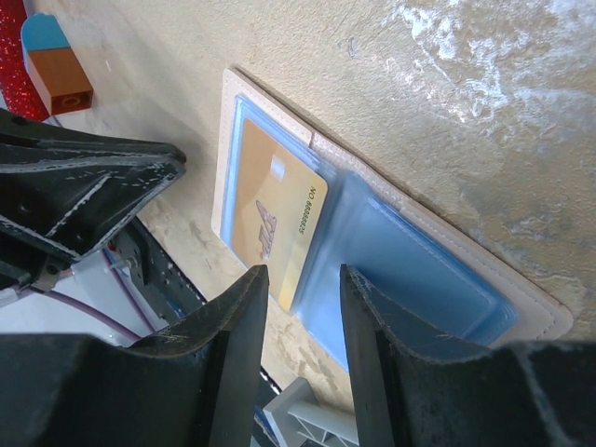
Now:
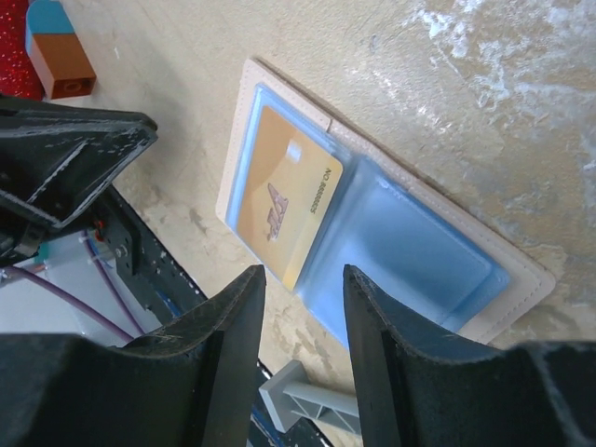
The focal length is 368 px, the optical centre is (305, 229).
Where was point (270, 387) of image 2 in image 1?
[276, 407]
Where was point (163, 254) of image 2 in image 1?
[170, 266]
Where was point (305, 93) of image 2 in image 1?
[287, 103]
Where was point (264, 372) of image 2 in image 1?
[272, 386]
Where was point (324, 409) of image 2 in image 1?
[329, 434]
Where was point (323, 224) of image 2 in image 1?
[313, 245]
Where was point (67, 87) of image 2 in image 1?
[65, 102]
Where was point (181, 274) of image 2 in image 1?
[188, 285]
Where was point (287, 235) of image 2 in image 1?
[279, 254]
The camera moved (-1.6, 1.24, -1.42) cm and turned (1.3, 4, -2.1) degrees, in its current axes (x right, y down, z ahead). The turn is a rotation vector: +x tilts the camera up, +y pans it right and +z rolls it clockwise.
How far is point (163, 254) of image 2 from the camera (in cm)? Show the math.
Match in image 1: (170, 266)
Lens distortion: small
Corrected for the turn = (170, 266) rotated by (-1.3, -4, 2.1) degrees = (138, 270)
Parallax in x = 138 - 163 = -25 px
Pixels from centre = 138 - 305 = -167 px
Depth = (focal length × move right - pixels from centre × move ahead) / parallax = (368 × (-1.6) - (-167) × (-1.42)) / (-25) = (-588.8 - 237.14) / (-25) = -825.94 / (-25) = 33.0 cm
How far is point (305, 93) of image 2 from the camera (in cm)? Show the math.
Match in image 1: (287, 103)
Lens distortion: small
Corrected for the turn = (287, 103) rotated by (-1.3, -4, 2.1) degrees = (266, 111)
Parallax in x = 266 - 305 = -39 px
Pixels from centre = 266 - 305 = -39 px
Depth = (focal length × move right - pixels from centre × move ahead) / parallax = (368 × (-1.6) - (-39) × (-1.42)) / (-39) = (-588.8 - 55.38) / (-39) = -644.18 / (-39) = 16.5 cm
